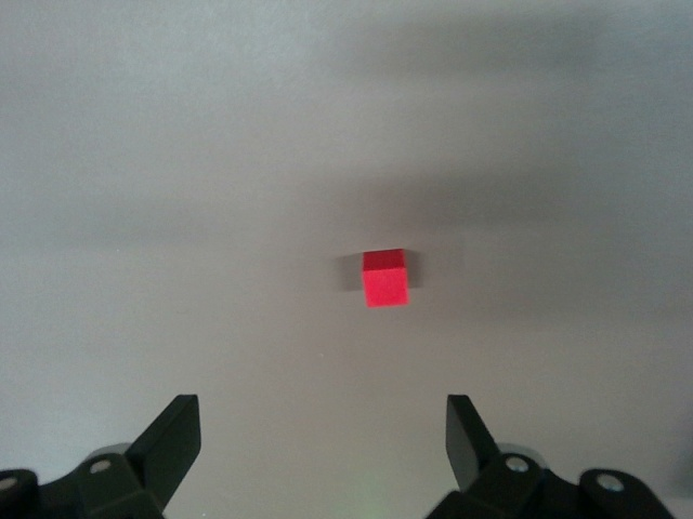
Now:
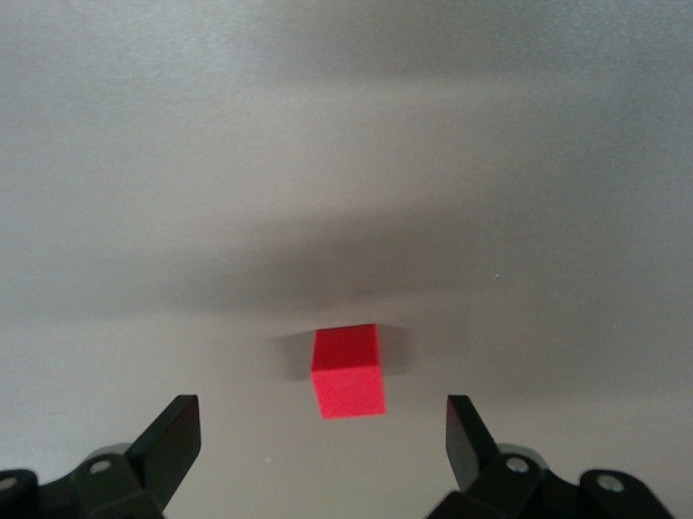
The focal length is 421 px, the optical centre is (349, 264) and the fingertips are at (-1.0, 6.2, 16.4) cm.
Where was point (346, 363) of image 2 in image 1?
[385, 267]
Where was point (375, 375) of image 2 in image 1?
[403, 275]
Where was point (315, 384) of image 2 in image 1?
[364, 280]
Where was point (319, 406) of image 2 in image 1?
[366, 296]
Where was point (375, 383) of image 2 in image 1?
[403, 281]
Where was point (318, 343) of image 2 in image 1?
[365, 258]
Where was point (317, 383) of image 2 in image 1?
[365, 279]
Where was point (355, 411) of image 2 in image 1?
[390, 301]
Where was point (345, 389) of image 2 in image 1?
[384, 285]
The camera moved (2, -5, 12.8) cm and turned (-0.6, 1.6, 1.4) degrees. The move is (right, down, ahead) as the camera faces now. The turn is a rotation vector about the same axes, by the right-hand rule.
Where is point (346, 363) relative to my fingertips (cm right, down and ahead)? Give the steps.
In image 1: (385, 267)
Lens distortion: small
Without the rotation = (385, 267) rotated by (0.6, -1.6, -1.4) degrees = (373, 262)
Shift in y = 262 - 363 = -101 px
Pixels from centre = 262 - 264 = -2 px
Depth = (focal length × move down - pixels from centre × move ahead) / shift = (421 × (-5) - (-2) × 12.8) / (-101) = (-2105 - (-25.6)) / (-101) = -2079.4 / (-101) = 20.6 cm
Right of the camera = (x - centre x) × depth / focal length = (346 - 349) × 20.6 / 421 = -0.1 cm
Down from the camera = (y - centre y) × depth / focal length = (363 - 264) × 20.6 / 421 = 4.8 cm
Offset = (right, down, depth) - fingertips = (-0.1, 4.8, 20.6) - (-1.0, 6.2, 16.4) = (0.9, -1.4, 4.2) cm
Would closing now pinch that exact spot? no
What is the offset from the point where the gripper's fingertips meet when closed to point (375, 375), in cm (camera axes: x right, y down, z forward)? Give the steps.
In image 1: (403, 275)
Lens distortion: small
Without the rotation = (403, 275) rotated by (0.6, -1.6, -1.4) degrees = (391, 269)
Shift in y = 269 - 375 = -106 px
Pixels from centre = 269 - 264 = 5 px
Depth = (focal length × move down - pixels from centre × move ahead) / shift = (421 × (-5) - 5 × 12.8) / (-106) = (-2105 - 64) / (-106) = -2169 / (-106) = 20.5 cm
Right of the camera = (x - centre x) × depth / focal length = (375 - 349) × 20.5 / 421 = 1.3 cm
Down from the camera = (y - centre y) × depth / focal length = (375 - 264) × 20.5 / 421 = 5.4 cm
Offset = (right, down, depth) - fingertips = (1.3, 5.4, 20.5) - (-1.0, 6.2, 16.4) = (2.3, -0.8, 4.1) cm
Would closing now pinch that exact spot? no
